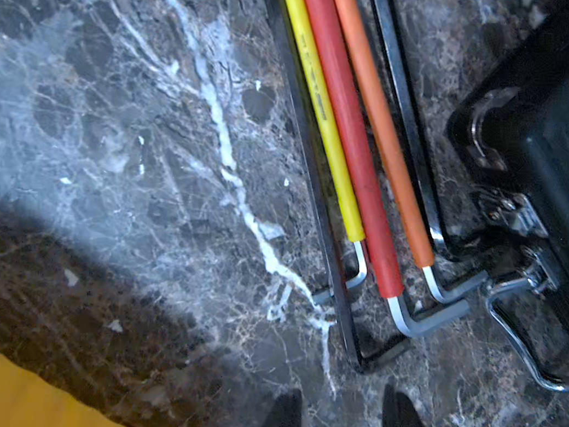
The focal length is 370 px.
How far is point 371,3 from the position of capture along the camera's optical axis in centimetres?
18.1

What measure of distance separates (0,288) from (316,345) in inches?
5.87

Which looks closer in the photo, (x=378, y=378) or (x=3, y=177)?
(x=3, y=177)

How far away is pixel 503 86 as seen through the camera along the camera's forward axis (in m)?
0.17

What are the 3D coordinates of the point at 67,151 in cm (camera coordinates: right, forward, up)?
(-9.1, 17.2, 2.5)

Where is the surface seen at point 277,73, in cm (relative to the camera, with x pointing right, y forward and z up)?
(-0.2, 18.0, 6.4)

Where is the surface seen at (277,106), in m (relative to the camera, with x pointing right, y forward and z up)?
(-0.002, 0.184, 0.050)

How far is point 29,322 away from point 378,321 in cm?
17.2

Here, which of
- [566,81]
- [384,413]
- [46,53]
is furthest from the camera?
[46,53]

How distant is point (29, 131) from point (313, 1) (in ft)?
0.43

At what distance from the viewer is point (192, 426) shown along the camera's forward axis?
209 millimetres

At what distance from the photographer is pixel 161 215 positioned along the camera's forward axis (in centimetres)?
18.4

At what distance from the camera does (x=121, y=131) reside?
0.571ft

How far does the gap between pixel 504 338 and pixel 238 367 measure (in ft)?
0.58

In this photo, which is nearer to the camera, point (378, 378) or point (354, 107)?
point (354, 107)

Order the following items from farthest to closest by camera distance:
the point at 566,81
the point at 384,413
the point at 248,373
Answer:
the point at 248,373
the point at 566,81
the point at 384,413

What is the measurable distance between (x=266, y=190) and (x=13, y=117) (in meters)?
0.11

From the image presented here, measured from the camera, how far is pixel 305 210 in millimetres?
197

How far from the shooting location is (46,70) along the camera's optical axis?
165 mm

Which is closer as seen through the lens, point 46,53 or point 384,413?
point 384,413

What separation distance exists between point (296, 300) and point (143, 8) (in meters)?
0.15

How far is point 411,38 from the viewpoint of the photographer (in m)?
0.19

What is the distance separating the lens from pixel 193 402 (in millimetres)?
206
